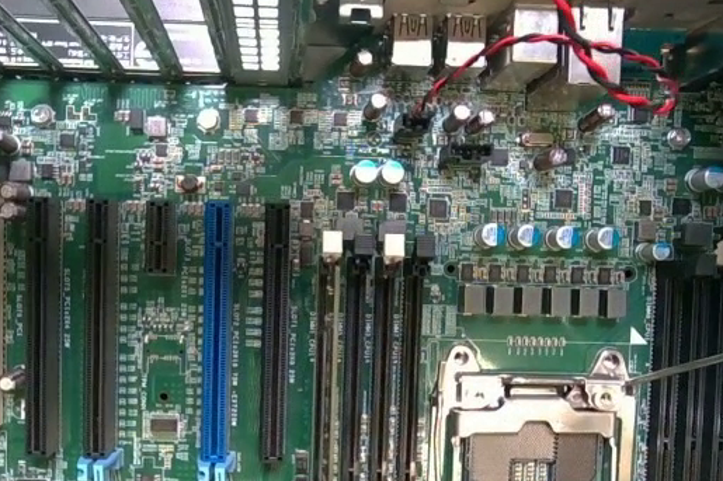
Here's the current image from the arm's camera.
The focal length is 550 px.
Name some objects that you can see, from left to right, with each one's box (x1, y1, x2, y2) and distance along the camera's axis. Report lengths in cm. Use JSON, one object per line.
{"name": "black PCIe slot", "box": [24, 198, 62, 457], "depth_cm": 19.3}
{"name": "black PCIe slot", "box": [83, 199, 118, 457], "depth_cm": 19.3}
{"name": "black RAM slot", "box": [145, 199, 177, 275], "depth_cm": 19.2}
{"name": "black PCIe slot", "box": [260, 203, 291, 464], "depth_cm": 19.4}
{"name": "cylindrical capacitor", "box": [362, 93, 389, 122], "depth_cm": 18.8}
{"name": "cylindrical capacitor", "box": [442, 104, 472, 133], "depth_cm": 18.9}
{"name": "cylindrical capacitor", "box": [465, 109, 496, 135], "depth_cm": 18.9}
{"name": "cylindrical capacitor", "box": [533, 147, 569, 171], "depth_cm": 19.3}
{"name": "cylindrical capacitor", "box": [545, 226, 576, 251], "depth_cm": 19.6}
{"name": "cylindrical capacitor", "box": [577, 102, 616, 133], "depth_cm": 19.0}
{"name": "cylindrical capacitor", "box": [584, 226, 619, 252], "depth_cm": 19.6}
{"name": "cylindrical capacitor", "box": [635, 243, 674, 264], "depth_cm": 19.9}

